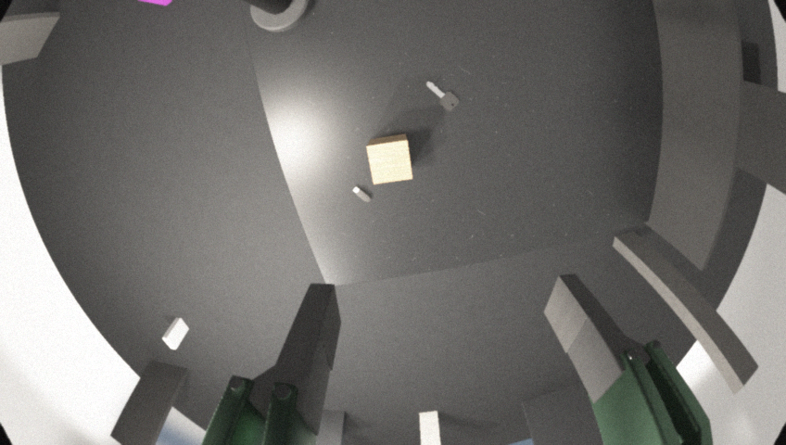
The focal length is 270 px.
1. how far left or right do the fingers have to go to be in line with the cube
3.0 cm left
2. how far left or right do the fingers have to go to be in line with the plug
7.3 cm left
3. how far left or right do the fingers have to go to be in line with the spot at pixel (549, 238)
26.9 cm right
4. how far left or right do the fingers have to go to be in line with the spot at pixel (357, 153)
7.8 cm left
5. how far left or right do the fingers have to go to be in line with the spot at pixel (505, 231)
17.1 cm right
